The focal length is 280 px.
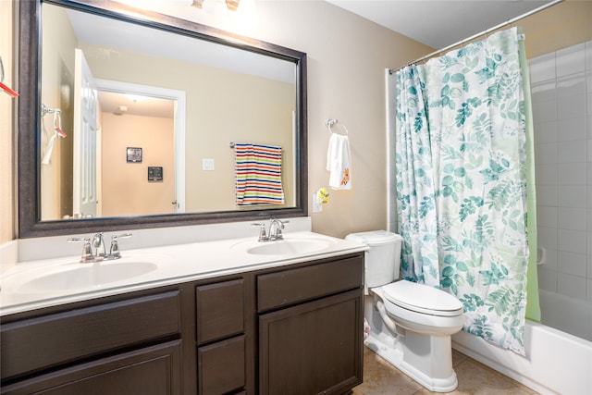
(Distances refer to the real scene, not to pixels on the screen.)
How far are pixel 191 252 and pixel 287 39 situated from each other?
4.81 ft

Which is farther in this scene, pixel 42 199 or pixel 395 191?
pixel 395 191

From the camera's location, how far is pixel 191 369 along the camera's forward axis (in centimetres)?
102

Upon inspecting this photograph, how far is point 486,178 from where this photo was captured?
1740 mm

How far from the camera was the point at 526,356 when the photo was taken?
1.59m

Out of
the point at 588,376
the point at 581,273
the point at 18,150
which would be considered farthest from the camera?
the point at 581,273

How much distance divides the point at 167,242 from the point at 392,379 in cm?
154

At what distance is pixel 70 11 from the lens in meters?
1.29

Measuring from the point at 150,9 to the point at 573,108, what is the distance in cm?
281

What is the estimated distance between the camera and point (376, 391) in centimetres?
159

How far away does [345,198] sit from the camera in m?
2.13

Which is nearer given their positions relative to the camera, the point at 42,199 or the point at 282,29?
the point at 42,199

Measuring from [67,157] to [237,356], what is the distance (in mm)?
1156

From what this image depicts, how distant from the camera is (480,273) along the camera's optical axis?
1791 millimetres

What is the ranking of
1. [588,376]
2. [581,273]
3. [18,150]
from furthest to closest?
[581,273]
[588,376]
[18,150]

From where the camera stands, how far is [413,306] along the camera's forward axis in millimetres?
1607

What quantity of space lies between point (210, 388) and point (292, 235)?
90 cm

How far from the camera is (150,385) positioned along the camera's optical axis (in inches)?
37.2

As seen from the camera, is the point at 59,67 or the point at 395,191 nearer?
the point at 59,67

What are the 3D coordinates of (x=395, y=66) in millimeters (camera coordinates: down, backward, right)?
(-1131, -2406, 857)

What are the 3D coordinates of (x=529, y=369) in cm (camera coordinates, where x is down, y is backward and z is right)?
(97, -158, 132)

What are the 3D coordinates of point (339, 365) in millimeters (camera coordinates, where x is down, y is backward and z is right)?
(853, -1415, 223)

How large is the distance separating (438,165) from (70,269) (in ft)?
7.14
